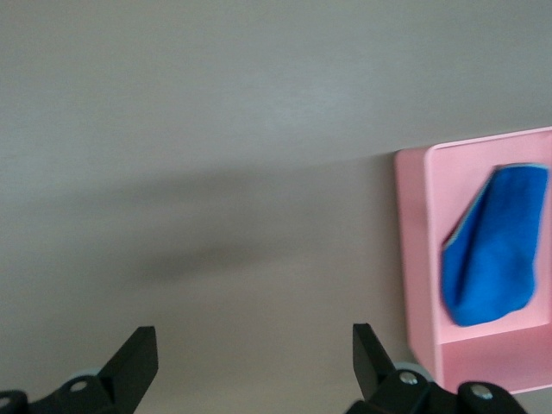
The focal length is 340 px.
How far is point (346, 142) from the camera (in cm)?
43.6
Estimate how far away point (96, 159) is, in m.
0.418
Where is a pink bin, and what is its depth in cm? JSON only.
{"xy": [506, 351], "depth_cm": 47.6}
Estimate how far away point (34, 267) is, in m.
0.439
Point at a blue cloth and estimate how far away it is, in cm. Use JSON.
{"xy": [489, 254], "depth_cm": 43.5}
